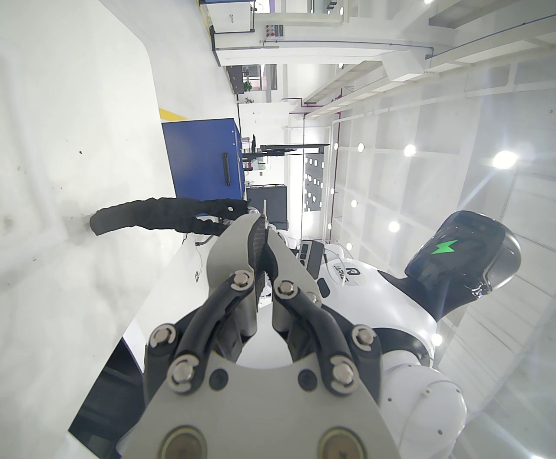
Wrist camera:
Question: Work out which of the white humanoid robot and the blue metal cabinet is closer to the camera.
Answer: the white humanoid robot

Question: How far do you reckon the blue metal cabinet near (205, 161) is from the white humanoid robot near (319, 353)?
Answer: 0.929m

